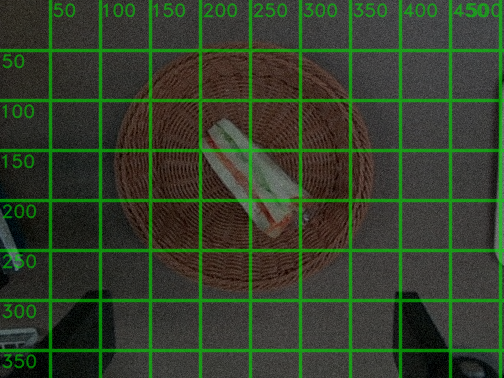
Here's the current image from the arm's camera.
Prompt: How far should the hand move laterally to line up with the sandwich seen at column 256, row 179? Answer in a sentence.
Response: It comes to 2.3 centimeters left.

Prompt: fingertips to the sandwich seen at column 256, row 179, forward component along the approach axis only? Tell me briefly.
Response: Approximately 33.5 centimeters.

